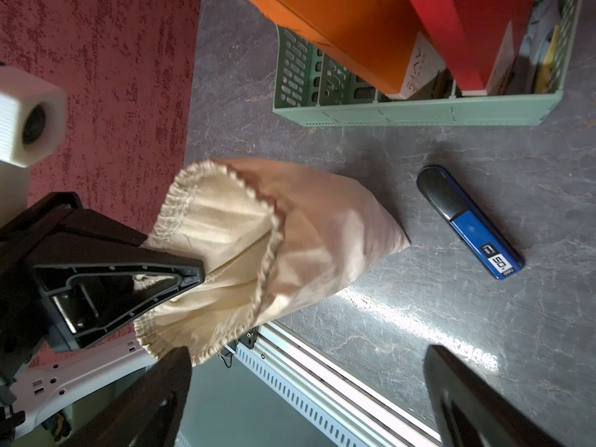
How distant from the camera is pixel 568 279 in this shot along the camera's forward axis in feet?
0.888

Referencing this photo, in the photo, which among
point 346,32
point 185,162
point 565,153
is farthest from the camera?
point 185,162

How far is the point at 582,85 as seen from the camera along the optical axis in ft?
0.834

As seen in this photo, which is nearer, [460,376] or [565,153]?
[460,376]

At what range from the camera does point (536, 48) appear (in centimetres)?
25.2

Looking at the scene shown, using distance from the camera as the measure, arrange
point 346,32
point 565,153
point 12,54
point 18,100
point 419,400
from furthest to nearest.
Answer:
point 12,54 → point 419,400 → point 565,153 → point 346,32 → point 18,100

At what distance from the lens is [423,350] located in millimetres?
361

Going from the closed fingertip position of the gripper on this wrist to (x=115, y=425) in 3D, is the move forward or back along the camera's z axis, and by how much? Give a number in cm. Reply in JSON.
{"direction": "back", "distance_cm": 3.3}

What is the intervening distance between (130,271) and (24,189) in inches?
3.13

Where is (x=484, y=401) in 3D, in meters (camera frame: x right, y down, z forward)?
(0.050, 0.045, 0.067)

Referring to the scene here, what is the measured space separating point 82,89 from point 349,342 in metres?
0.708

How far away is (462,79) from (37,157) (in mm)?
302

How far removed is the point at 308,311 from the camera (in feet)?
1.549

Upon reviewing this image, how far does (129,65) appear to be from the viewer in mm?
581

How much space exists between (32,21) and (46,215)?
0.550 m

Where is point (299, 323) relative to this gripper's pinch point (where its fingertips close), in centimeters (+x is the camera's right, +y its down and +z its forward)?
(0.1, 13.0, 38.9)

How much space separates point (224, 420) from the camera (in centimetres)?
63.1

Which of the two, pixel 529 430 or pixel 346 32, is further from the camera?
pixel 346 32

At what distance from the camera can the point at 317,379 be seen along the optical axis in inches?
18.40

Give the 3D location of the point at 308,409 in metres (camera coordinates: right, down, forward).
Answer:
(0.021, 0.329, 0.481)

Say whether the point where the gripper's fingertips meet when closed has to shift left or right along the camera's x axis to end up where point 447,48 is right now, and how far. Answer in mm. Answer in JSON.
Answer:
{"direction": "right", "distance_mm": 104}

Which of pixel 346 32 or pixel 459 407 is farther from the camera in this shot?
pixel 346 32

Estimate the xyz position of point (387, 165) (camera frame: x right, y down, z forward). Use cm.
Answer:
(13.6, -8.2, 37.4)

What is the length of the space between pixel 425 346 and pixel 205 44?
742mm

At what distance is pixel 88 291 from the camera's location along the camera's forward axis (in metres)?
0.144

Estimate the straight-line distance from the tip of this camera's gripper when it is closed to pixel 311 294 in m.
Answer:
0.077

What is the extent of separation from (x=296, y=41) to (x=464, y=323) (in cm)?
45.7
